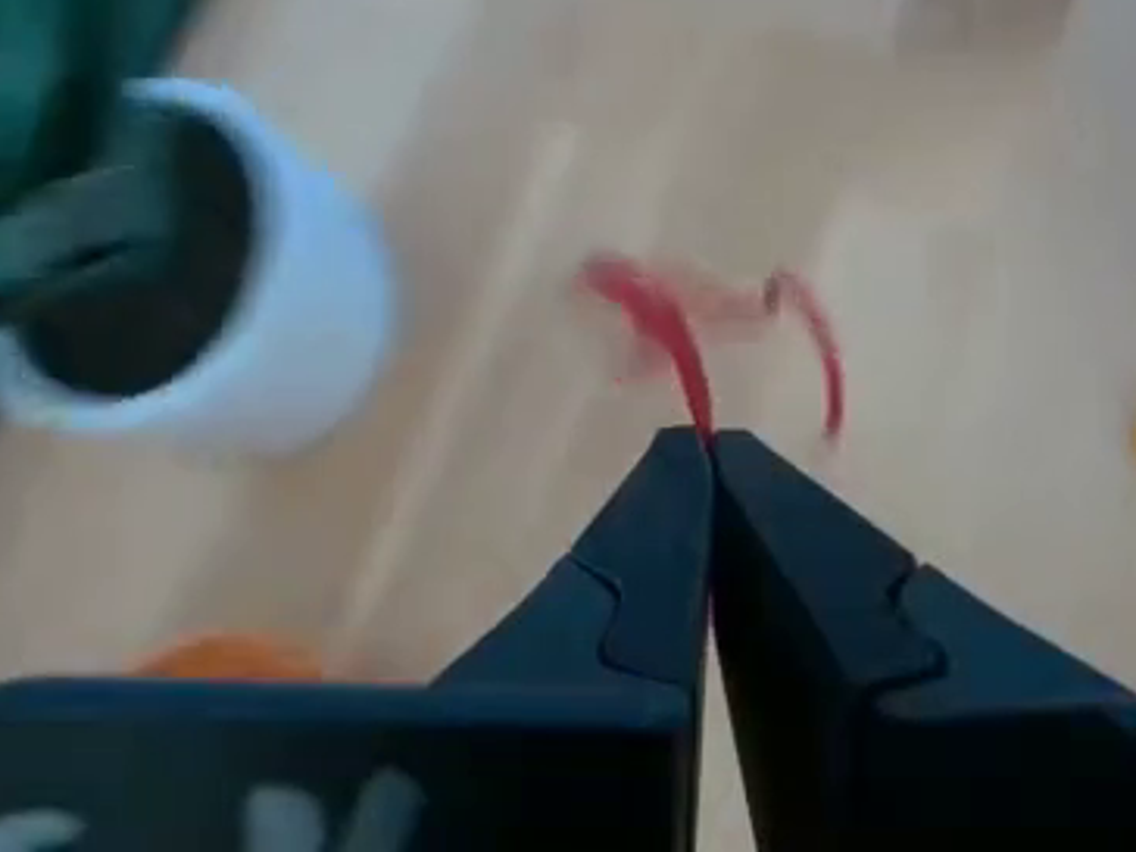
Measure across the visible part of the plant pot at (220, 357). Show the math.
Physical size ~ 8.4 cm
Edge pixels: (117, 433), (303, 159)
Size in the image = sqrt((303 - 117)**2 + (433 - 159)**2) = 331 px
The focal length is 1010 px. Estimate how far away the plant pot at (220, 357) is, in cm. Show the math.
Depth = focal length * physical size / size in the image = 1010 * 8.4 / 331 = 25.6 cm
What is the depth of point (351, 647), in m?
0.293
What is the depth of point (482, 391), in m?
0.307
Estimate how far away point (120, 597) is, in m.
0.311
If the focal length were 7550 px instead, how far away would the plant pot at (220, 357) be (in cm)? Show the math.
Depth = focal length * physical size / size in the image = 7550 * 8.4 / 331 = 191.6 cm
